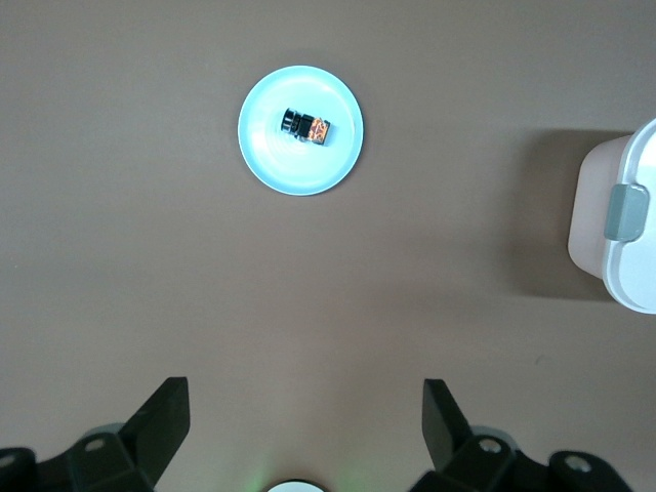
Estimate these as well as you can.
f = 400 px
| the blue plate at pixel (292,166) depth estimate | 60.5 cm |
| the blue plate at pixel (292,166) - width | 18.5 cm |
